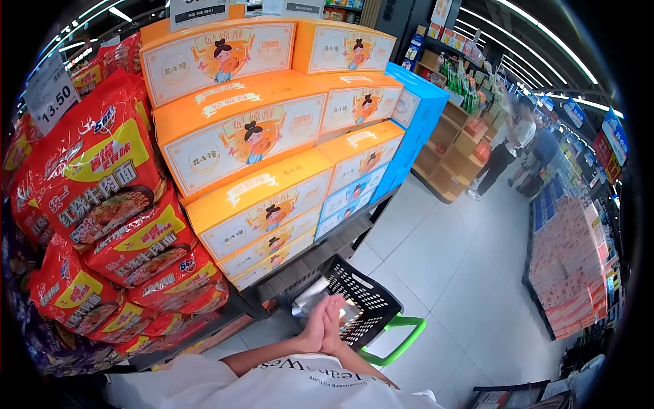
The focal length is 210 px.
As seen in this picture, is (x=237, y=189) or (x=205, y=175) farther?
(x=237, y=189)

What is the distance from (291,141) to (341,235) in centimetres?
69.5

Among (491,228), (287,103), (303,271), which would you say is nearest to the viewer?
(287,103)

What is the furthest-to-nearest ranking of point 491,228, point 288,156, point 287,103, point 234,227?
point 491,228
point 288,156
point 234,227
point 287,103

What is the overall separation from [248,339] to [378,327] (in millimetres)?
858

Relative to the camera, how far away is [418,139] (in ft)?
2.028

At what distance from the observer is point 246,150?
1.002ft

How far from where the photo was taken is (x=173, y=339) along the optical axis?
0.614 meters

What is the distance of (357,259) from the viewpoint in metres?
1.614

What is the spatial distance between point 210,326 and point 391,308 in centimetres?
83.2

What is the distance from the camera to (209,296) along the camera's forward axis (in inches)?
16.76

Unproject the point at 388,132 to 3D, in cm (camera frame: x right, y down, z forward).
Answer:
(18.7, -21.6, 48.8)

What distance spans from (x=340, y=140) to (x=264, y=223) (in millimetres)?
237

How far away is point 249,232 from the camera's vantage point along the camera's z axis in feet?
1.192

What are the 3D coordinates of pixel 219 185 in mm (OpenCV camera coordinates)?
(-163, -51, 325)

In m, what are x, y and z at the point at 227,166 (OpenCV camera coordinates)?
(-0.139, -0.077, 0.302)

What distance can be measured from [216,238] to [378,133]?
0.432 meters

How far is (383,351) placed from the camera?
560mm

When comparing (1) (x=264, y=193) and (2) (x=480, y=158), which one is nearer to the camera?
(1) (x=264, y=193)

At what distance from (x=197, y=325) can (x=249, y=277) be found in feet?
1.459

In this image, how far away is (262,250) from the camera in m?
0.451

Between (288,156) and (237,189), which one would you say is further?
(288,156)

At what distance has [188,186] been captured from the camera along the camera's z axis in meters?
0.275
